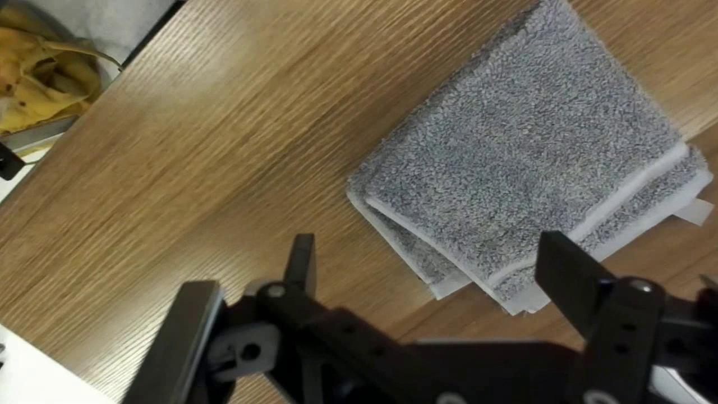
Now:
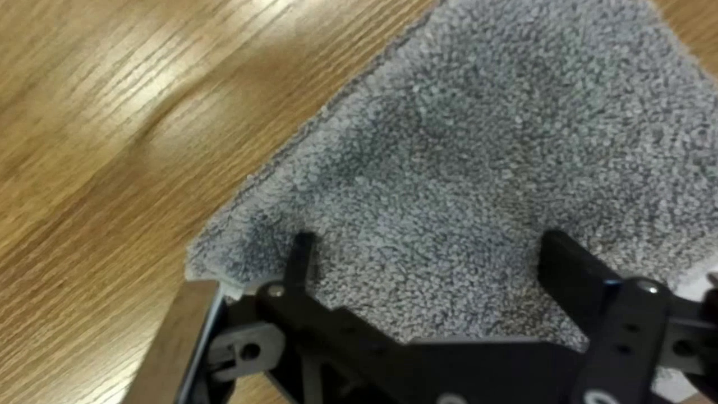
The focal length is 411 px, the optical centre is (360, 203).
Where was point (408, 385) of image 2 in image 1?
on the gripper
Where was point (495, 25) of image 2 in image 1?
[523, 59]
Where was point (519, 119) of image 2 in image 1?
[533, 103]
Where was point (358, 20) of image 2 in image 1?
[445, 50]
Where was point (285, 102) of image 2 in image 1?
[401, 98]
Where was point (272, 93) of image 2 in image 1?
[394, 92]
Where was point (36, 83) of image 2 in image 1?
[259, 92]
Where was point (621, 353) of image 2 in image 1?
on the gripper
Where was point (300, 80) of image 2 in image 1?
[410, 85]
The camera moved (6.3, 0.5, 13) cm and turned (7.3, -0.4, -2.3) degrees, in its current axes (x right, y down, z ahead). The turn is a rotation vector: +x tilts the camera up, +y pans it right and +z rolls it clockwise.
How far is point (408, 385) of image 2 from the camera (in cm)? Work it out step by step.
Same point in image 1: it moves with the camera, so can't triangulate
Depth ≈ 7.2 cm
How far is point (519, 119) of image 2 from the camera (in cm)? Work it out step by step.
Same point in image 1: (533, 103)
Lens distortion: small
With the camera's turn undone = (533, 103) rotated by (-7.3, 0.4, 2.3) degrees = (535, 164)
Parallax in y = 164 - 119 = 45 px
Pixels from centre = 164 - 203 = -39 px
Depth = (focal length × move down - pixels from centre × move ahead) / parallax = (411 × 0.5 - (-39) × 13) / 45 = (205.5 - (-507)) / 45 = 712.5 / 45 = 15.8 cm
